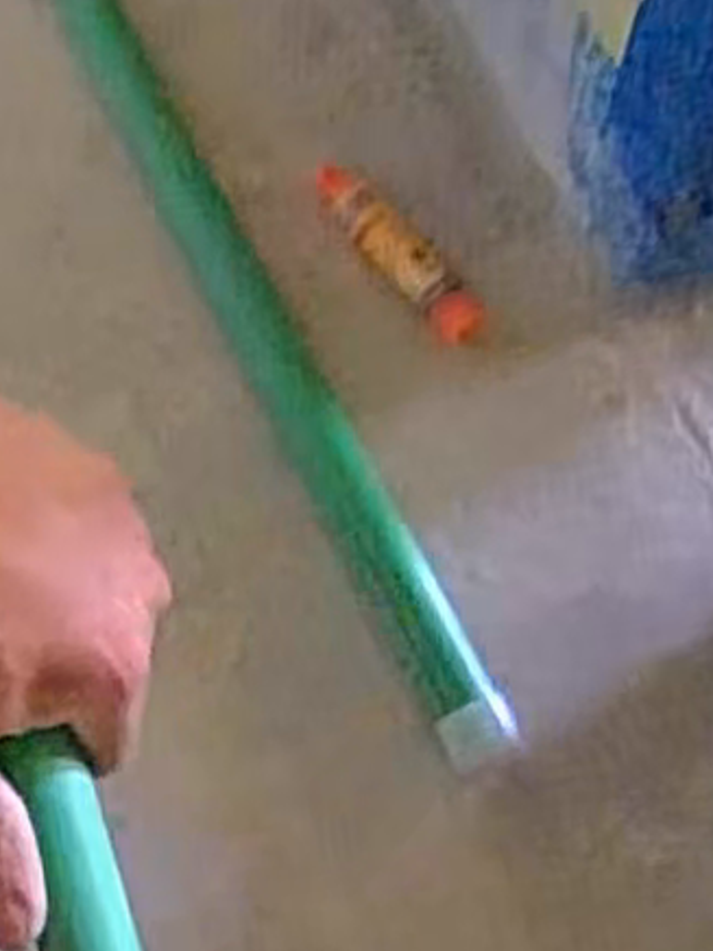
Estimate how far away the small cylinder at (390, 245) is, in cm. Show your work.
Opposite edges: (317, 172), (480, 335)
True span: about 9.7 cm
Apparent span = sqrt((480 - 317)^2 + (335 - 172)^2) = 231 px
Focal length: about 1570 px
Depth = focal length * true span / apparent span = 1570 * 9.7 / 231 = 65.9 cm
